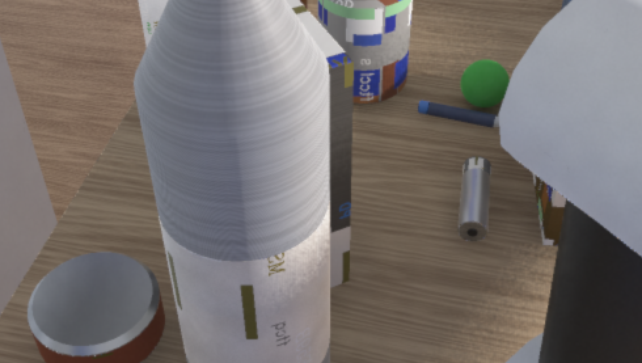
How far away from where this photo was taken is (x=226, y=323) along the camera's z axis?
1.451 feet

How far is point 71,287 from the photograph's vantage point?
21.73 inches

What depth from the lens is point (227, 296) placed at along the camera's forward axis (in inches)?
16.82

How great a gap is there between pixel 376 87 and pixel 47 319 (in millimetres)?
334

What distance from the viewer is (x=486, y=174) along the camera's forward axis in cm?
65.1

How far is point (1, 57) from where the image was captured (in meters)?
1.09

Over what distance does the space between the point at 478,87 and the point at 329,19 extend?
134 millimetres

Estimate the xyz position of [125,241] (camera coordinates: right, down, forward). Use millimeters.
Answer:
(-144, 44, 629)

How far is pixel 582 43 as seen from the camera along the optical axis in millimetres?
245

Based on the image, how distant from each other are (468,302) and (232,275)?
0.23 metres

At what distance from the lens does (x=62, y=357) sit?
0.52 m

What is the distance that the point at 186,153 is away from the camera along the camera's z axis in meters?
0.37

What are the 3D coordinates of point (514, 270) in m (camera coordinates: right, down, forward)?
(0.133, 0.062, 0.607)
